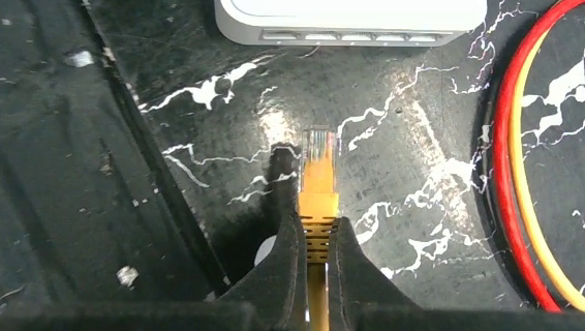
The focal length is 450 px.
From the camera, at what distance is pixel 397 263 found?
0.18 metres

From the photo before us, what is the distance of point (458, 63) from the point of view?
19.2 cm

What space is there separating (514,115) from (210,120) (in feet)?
0.42

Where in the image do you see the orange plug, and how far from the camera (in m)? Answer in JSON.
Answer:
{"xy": [318, 160], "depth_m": 0.146}

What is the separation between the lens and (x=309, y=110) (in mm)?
177

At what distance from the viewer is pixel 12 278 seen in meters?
0.15

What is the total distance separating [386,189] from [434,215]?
25 millimetres

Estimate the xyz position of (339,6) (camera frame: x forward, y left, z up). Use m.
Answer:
(0.156, -0.017, 0.055)

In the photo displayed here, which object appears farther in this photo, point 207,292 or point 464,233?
point 464,233

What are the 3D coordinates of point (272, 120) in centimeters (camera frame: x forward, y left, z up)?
(17.3, 0.7, 1.7)

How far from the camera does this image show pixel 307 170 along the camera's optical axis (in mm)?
145

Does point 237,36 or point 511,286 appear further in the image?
point 511,286

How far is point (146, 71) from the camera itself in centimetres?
16.4

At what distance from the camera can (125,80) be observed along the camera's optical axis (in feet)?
0.54

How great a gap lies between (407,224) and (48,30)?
0.15 meters

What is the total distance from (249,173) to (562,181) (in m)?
0.15

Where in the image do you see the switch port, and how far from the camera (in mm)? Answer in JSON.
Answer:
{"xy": [351, 36], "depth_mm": 172}

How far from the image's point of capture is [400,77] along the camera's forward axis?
18.6 centimetres

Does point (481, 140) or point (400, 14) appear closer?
point (400, 14)
